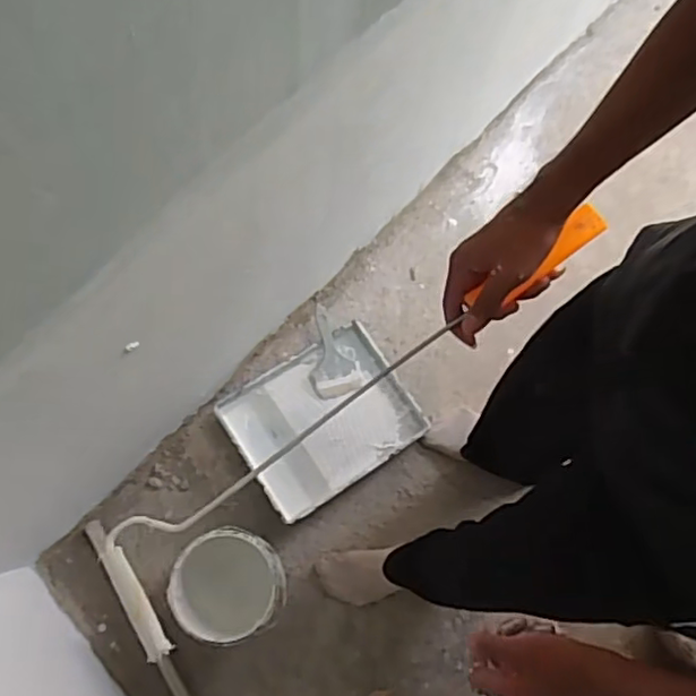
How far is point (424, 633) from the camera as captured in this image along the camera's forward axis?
4.697ft

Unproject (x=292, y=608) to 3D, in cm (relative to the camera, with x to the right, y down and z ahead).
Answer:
(-11.0, 51.4, 141.1)

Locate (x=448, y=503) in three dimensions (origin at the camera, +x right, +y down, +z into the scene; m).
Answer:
(0.211, 0.325, 1.500)

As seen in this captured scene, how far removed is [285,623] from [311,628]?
5.3 centimetres

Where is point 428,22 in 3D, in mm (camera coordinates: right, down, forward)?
(110, -448, 955)

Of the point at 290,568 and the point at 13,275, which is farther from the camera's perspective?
the point at 290,568

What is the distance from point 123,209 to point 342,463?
927 mm

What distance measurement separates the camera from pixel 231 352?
53.72 inches

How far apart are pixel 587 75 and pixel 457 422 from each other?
0.982m

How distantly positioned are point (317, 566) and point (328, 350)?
0.438m

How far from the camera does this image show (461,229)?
5.473 ft

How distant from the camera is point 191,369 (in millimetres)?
1272

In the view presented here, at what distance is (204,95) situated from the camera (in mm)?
615

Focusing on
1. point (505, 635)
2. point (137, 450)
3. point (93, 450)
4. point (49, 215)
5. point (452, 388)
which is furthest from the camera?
point (452, 388)

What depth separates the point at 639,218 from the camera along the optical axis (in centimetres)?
177.9

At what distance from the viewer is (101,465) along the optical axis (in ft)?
4.181

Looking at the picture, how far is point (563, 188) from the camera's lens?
59.4cm

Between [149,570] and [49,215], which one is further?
[149,570]

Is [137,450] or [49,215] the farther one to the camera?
[137,450]

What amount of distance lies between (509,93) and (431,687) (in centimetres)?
132.3

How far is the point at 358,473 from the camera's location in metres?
1.435

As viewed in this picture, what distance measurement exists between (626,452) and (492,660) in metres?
0.216

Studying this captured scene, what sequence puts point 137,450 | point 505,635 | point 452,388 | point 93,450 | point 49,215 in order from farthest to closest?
1. point 452,388
2. point 137,450
3. point 93,450
4. point 505,635
5. point 49,215
